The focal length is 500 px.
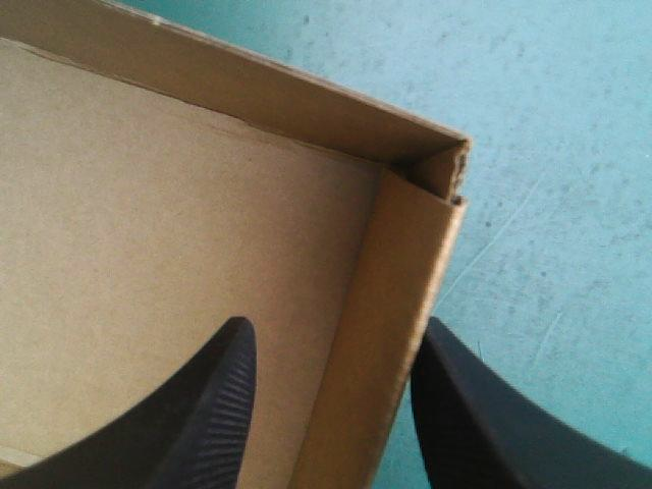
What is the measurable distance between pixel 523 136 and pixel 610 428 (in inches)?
5.15

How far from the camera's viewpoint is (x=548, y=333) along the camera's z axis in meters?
0.214

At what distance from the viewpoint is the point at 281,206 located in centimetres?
20.3

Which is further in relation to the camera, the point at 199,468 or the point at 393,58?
the point at 393,58

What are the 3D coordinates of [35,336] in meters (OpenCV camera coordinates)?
(-0.119, 0.048, 0.210)

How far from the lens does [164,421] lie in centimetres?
7.6

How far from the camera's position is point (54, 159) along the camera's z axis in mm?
199

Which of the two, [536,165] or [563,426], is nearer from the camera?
[563,426]

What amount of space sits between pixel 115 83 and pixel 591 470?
192 mm

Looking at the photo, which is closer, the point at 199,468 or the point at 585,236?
the point at 199,468

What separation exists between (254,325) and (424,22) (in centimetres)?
14.0

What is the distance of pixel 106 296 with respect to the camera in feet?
0.679

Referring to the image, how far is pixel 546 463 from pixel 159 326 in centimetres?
17.4

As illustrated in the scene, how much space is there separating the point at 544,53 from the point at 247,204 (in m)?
0.133

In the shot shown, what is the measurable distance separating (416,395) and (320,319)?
0.096 metres

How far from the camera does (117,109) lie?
0.197 meters

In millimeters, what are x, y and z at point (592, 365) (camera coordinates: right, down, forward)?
(113, 61, 215)

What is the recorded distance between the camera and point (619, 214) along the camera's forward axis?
20.8cm

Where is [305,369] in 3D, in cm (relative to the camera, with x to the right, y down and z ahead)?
(-0.8, 6.2, 21.1)

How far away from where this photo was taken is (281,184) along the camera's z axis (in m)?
0.201

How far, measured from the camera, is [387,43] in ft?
0.663
